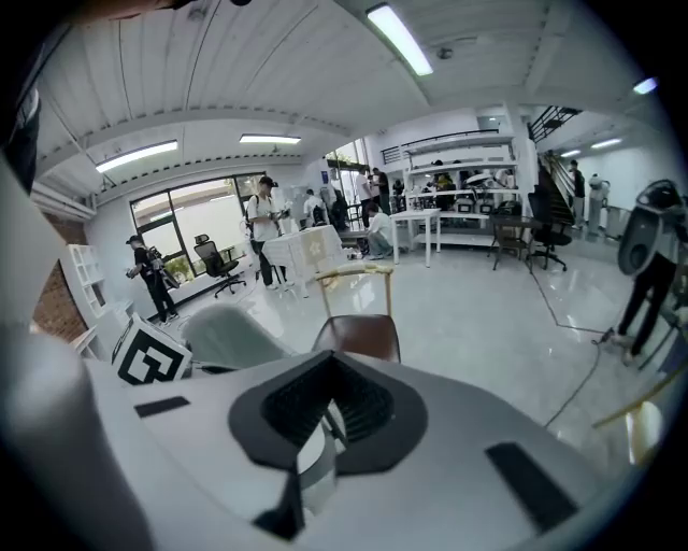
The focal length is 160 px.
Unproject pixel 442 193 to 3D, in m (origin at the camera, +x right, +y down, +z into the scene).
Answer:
(1.763, -1.350, 2.222)

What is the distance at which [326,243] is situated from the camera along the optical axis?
2154 millimetres

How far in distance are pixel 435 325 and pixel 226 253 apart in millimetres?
3936

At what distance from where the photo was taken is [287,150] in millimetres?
3583

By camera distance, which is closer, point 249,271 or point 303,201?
point 249,271

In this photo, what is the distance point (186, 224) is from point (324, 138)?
382.2cm

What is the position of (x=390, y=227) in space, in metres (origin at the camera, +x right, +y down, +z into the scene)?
(0.934, -0.800, 2.583)

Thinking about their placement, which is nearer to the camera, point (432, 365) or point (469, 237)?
point (432, 365)

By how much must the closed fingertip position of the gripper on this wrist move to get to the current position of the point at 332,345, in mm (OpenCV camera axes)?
(-3, 272, 607)

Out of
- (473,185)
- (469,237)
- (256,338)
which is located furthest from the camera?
(469,237)

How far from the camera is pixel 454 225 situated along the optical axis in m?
2.904

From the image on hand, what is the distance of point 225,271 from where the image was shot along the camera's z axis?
2.651m

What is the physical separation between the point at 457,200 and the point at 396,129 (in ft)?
17.579

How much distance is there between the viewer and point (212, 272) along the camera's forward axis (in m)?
2.609

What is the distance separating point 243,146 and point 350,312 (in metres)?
3.930

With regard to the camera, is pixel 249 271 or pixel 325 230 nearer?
pixel 325 230

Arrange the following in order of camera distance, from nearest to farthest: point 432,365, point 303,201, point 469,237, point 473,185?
point 432,365, point 473,185, point 469,237, point 303,201

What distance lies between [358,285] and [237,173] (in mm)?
4048

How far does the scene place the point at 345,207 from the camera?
209.90 inches

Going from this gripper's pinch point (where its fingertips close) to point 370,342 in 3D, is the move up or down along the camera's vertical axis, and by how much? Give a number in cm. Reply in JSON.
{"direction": "down", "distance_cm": 24.6}

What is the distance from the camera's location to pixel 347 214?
5.549 meters

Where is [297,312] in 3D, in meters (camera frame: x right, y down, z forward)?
(-0.424, 0.419, 1.781)

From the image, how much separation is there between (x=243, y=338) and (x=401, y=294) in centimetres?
158.2

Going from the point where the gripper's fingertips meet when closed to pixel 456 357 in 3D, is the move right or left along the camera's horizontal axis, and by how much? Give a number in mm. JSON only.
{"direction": "right", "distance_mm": 808}

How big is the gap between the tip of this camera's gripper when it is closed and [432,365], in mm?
1122

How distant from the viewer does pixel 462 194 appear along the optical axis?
2118 mm

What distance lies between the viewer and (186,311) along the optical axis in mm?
2333
